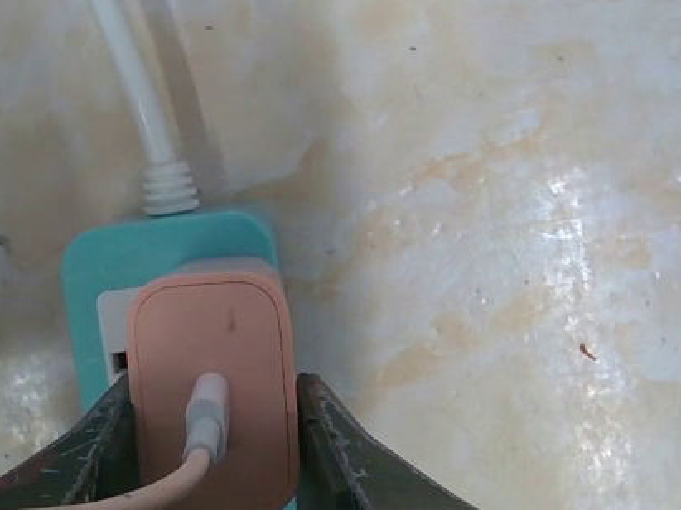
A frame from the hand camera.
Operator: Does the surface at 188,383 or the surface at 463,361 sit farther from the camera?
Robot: The surface at 463,361
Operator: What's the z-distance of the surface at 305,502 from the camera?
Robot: 12.7 centimetres
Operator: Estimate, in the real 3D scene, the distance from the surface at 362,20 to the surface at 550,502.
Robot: 13.4 centimetres
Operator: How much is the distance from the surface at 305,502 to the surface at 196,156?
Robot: 10.1 centimetres
